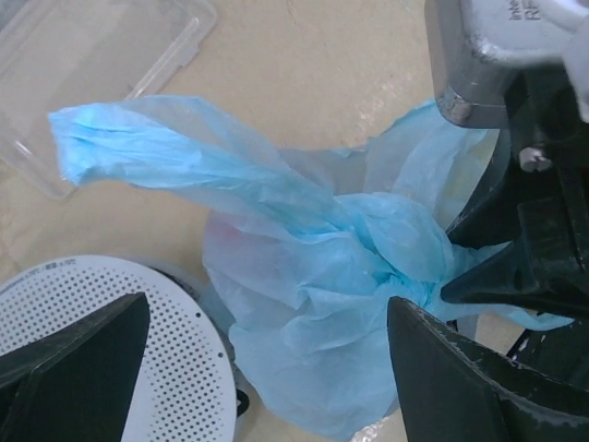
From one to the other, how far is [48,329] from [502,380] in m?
0.304

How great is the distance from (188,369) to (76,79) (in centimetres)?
25.7

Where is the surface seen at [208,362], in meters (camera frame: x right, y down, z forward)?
(-0.056, 0.092, 0.303)

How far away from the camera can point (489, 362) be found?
0.303ft

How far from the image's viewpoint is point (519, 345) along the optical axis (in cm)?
36.2

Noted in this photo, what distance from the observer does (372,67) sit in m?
0.384

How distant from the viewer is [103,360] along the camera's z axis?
0.356 feet

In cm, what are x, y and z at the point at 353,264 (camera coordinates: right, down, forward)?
(2.9, 2.2, 23.3)

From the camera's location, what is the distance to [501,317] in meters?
0.366

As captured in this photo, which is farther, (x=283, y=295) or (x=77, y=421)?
(x=283, y=295)

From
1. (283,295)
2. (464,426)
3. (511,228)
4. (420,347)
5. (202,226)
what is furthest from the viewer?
(202,226)

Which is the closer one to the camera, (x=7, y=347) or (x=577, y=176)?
(x=577, y=176)

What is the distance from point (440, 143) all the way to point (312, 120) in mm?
144

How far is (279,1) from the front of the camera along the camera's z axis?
39.0 cm

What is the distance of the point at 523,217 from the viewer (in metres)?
0.134

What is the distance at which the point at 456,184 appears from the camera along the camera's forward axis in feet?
0.838

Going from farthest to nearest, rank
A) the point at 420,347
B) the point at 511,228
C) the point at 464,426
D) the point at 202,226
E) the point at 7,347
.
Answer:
1. the point at 202,226
2. the point at 7,347
3. the point at 511,228
4. the point at 420,347
5. the point at 464,426

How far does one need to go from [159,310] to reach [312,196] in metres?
0.147

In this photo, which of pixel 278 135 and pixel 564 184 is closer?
pixel 564 184

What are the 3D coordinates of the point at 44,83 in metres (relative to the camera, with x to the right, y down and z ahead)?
(-0.210, -0.115, 0.390)

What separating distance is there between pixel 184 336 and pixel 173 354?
0.044 ft

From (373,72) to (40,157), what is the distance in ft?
0.927

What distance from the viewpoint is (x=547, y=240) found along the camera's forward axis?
0.422 feet
